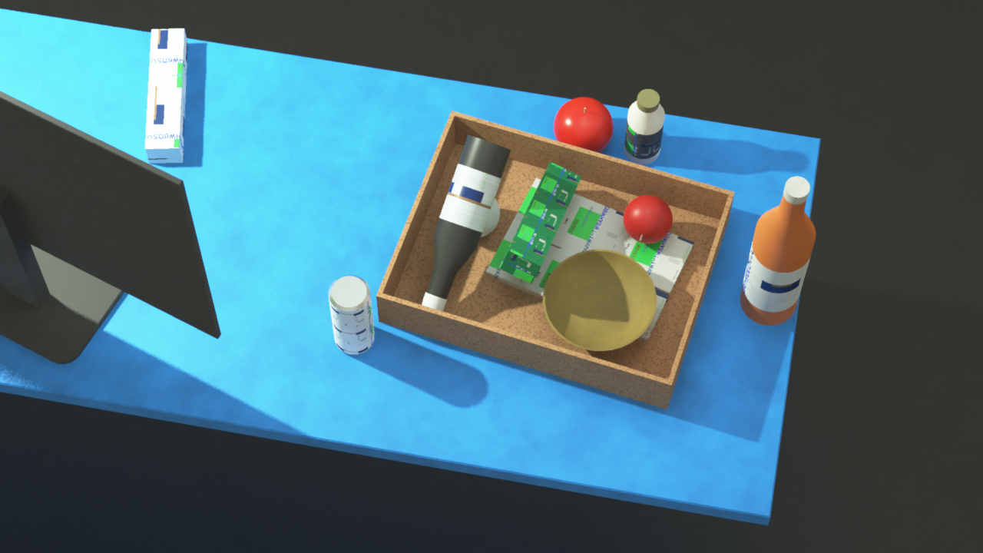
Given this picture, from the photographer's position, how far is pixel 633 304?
2804 millimetres

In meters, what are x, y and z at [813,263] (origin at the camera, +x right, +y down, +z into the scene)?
(0.546, -0.021, 3.586)

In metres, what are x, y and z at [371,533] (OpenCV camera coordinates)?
(-0.191, 0.407, 3.357)

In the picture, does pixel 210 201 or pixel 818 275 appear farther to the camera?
pixel 818 275

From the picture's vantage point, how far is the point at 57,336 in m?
2.795

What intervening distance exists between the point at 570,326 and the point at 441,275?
0.605ft

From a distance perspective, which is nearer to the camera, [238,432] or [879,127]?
[238,432]

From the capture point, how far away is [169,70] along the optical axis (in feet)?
9.695

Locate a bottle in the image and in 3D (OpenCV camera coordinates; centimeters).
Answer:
[644,128], at (20.6, -19.9, 285.1)

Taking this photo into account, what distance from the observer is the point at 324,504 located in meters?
3.379

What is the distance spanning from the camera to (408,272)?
9.348 ft

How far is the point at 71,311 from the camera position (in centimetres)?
281.2

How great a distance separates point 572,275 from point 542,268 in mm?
46

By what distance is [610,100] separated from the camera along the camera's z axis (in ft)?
12.262

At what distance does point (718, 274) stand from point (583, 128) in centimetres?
27.0

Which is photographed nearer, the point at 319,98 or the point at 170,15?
the point at 319,98

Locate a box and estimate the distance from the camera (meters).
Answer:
[167, 96], 2.935 meters

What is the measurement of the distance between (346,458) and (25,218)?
3.043ft

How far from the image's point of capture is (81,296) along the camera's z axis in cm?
282.3
